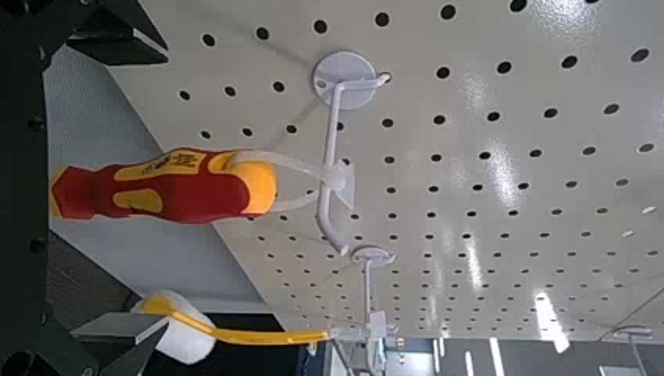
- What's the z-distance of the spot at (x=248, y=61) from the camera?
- I'd say 176 mm.
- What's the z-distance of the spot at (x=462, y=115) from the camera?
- I'd say 188 mm.
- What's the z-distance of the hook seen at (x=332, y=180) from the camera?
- I'd say 128 mm.
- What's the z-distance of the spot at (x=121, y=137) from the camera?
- I'd say 279 mm.
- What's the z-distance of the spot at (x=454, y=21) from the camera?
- I'd say 151 mm.
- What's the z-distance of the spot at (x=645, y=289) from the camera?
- I'd say 310 mm.
